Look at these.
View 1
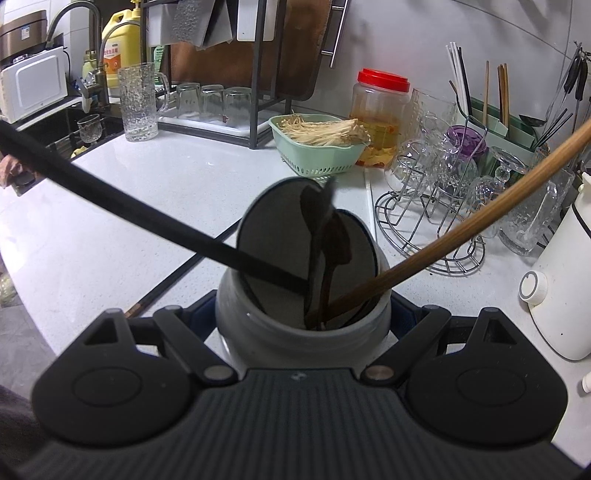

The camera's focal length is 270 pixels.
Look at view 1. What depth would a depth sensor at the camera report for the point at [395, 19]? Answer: 14.4 inches.
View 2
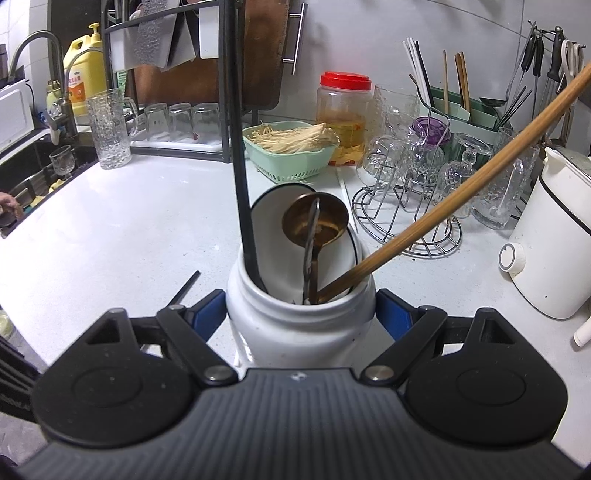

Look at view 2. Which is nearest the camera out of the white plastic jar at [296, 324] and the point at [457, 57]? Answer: The white plastic jar at [296, 324].
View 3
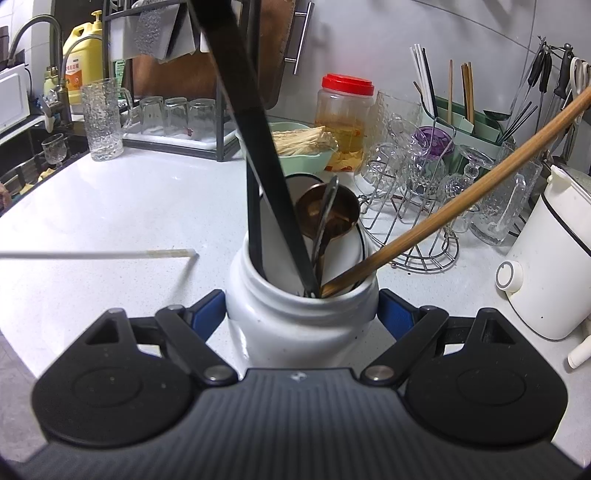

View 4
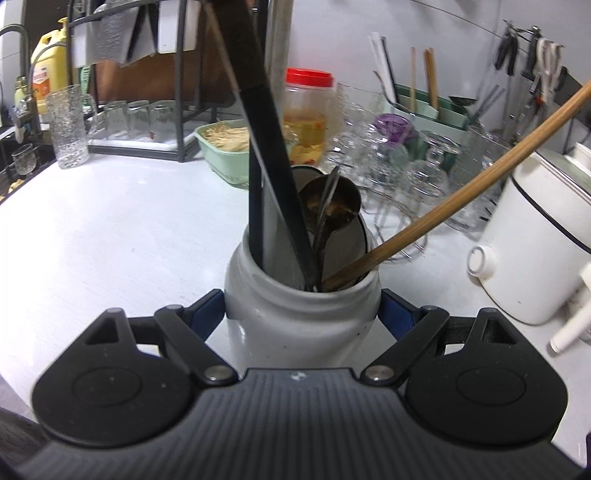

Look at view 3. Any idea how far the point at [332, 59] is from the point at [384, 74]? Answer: 4.0 inches.
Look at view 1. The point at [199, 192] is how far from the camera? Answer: 13.6 inches.
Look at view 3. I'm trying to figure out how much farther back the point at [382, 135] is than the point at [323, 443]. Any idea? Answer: 14.6 inches.
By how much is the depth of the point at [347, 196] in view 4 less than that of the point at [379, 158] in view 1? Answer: 13.9 inches.
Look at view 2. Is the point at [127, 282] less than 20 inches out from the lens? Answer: Yes.
